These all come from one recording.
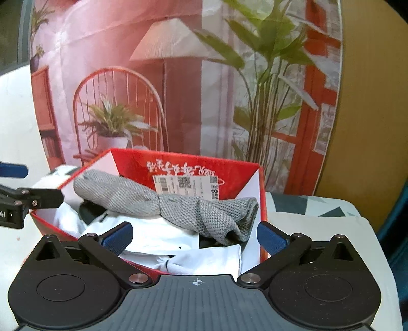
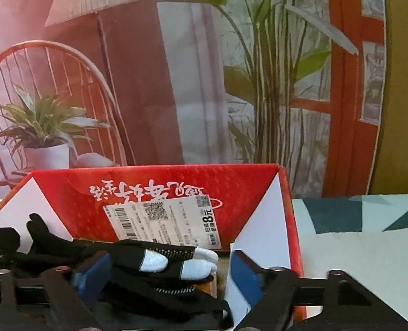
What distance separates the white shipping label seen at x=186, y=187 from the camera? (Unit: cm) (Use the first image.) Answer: 37.4 cm
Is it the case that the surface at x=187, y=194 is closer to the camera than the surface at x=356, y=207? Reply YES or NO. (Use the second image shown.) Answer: YES
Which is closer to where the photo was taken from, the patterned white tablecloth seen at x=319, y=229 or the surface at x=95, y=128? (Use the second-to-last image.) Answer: the patterned white tablecloth seen at x=319, y=229
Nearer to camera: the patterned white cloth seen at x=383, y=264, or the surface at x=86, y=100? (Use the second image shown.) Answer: the patterned white cloth seen at x=383, y=264
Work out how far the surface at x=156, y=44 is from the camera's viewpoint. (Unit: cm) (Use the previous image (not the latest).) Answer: 44.9 cm
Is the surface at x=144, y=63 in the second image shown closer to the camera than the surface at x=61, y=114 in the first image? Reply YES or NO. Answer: YES
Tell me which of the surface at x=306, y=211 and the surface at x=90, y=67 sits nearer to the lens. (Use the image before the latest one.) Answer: the surface at x=306, y=211
